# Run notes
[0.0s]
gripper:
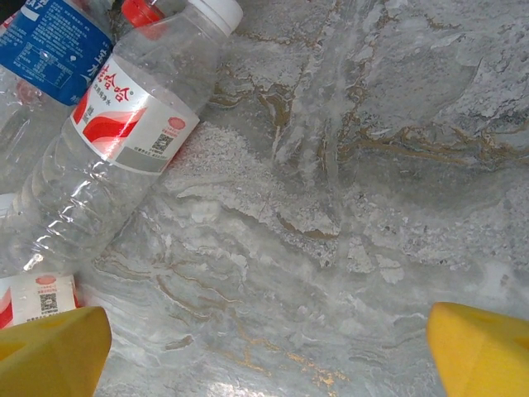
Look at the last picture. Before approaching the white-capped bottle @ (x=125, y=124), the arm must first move 0.082 m left and 0.031 m up.
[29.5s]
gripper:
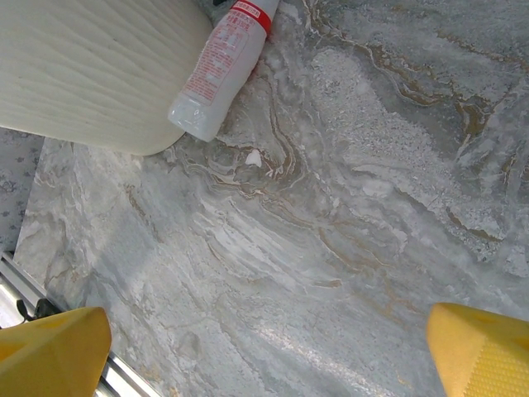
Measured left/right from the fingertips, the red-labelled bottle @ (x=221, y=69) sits 0.046 m left.
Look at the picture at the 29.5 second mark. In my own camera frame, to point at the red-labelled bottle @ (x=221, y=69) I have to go up.
